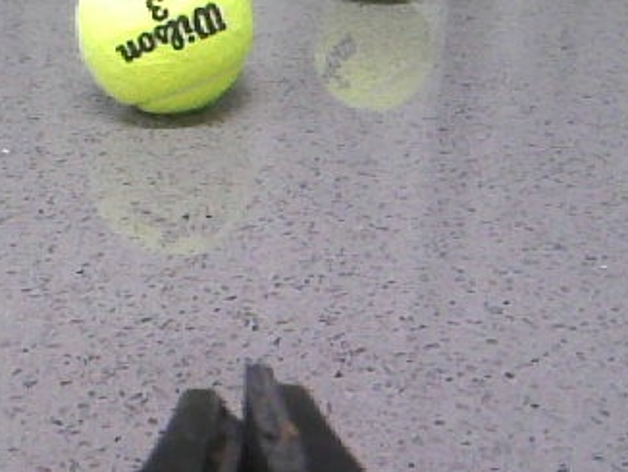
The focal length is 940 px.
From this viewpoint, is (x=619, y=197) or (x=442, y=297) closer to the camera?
(x=442, y=297)

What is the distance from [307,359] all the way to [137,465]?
0.175 ft

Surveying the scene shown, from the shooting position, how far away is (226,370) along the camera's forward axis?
23.1 centimetres

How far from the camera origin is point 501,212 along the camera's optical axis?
306 millimetres

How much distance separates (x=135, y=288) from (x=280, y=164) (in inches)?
3.65

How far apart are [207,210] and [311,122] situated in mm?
84

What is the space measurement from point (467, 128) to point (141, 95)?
0.410ft

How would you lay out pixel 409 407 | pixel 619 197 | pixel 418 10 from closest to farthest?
pixel 409 407 < pixel 619 197 < pixel 418 10

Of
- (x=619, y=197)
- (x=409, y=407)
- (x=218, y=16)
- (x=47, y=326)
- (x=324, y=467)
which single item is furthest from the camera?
(x=218, y=16)

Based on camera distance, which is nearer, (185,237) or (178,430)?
(178,430)

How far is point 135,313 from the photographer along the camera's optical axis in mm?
253

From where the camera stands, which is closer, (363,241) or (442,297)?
(442,297)

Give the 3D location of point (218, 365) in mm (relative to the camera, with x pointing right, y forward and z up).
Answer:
(-24, 233, -32)

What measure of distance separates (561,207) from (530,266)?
41 mm

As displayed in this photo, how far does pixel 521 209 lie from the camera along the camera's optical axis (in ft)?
1.015

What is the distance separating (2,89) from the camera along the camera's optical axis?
0.400m

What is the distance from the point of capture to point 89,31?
350 mm

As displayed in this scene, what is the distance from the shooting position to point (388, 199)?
1.032ft

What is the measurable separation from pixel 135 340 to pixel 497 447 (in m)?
0.093

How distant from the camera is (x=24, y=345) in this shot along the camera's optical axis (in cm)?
23.8

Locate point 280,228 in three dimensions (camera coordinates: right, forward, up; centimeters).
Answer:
(-1.1, 29.5, 0.2)

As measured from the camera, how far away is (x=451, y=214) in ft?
1.004

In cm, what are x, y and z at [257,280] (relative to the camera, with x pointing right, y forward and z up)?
(-1.6, 26.9, -1.3)
